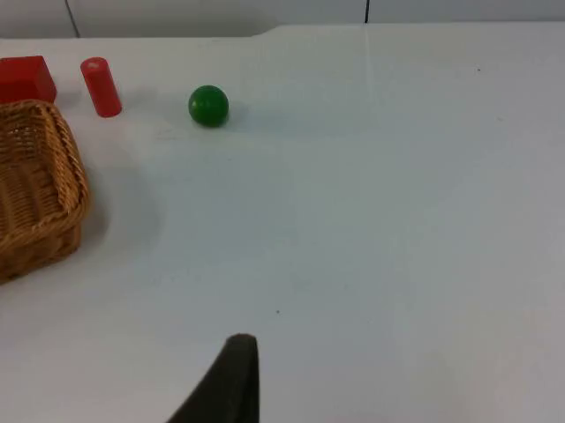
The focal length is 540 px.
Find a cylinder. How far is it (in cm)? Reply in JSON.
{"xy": [101, 86], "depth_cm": 59.0}
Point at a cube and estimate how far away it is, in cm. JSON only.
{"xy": [26, 78], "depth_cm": 57.4}
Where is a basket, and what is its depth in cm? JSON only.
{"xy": [35, 185], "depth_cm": 51.4}
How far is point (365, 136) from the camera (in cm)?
58.5
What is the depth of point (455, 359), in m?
0.41
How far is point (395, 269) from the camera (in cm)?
46.7
